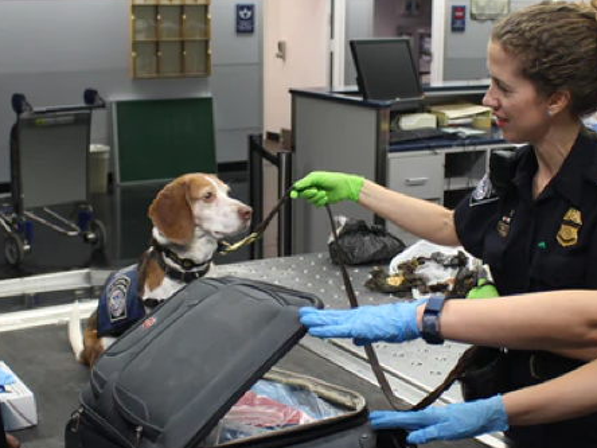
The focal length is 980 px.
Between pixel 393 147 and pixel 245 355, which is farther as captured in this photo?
pixel 393 147

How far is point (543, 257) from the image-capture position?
200 cm

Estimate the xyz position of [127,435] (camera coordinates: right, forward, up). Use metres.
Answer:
(-0.28, 1.58, -0.34)

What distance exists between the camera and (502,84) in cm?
200

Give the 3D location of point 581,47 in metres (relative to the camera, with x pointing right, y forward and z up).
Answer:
(0.57, 1.96, 0.36)

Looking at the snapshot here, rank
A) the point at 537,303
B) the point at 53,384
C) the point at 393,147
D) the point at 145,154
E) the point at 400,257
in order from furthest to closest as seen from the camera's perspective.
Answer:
the point at 145,154 > the point at 393,147 > the point at 400,257 > the point at 53,384 > the point at 537,303

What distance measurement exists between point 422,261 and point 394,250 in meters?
0.33

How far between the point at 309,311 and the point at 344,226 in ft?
9.37

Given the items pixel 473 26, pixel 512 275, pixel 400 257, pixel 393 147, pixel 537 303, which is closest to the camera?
pixel 537 303

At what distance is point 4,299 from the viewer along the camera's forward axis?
6.13m

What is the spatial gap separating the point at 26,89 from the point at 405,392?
8354 mm

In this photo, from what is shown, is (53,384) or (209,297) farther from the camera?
(53,384)

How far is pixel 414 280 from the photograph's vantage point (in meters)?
3.75

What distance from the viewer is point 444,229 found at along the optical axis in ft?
7.76

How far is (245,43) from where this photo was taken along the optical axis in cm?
1110

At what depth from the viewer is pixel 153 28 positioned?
1057cm

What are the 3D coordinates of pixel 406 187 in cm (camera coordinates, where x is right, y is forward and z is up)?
(62, 555, 21)

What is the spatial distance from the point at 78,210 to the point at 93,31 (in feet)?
9.32

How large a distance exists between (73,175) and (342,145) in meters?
2.66

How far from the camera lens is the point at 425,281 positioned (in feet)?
12.2

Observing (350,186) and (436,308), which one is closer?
(436,308)

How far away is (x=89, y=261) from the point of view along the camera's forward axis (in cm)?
772

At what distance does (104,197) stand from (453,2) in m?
5.48
